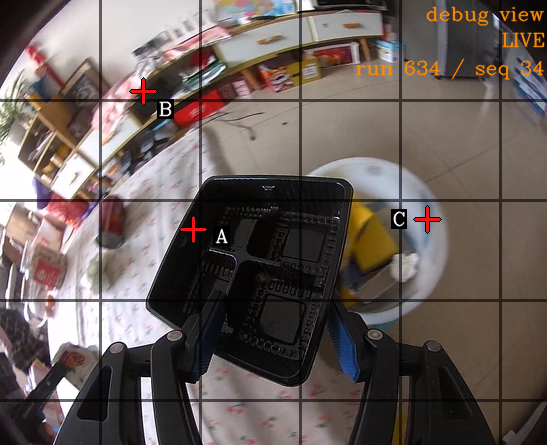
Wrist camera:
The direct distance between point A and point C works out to 9.4 in.
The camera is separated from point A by 5.9 in.
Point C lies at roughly 7.6 in from the camera.
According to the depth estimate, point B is 28.5 in from the camera.
